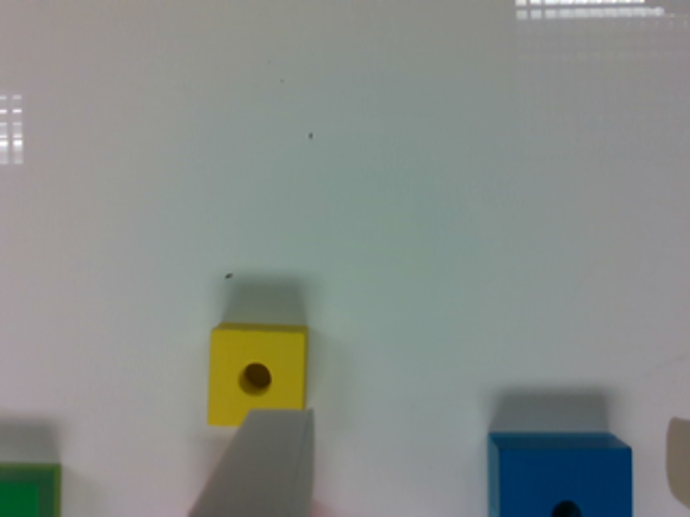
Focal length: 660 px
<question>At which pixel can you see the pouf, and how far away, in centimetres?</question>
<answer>Not found</answer>
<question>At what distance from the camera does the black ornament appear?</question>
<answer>Not in the image</answer>
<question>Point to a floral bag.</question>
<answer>Not in frame</answer>
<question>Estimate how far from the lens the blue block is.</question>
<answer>33.1 cm</answer>
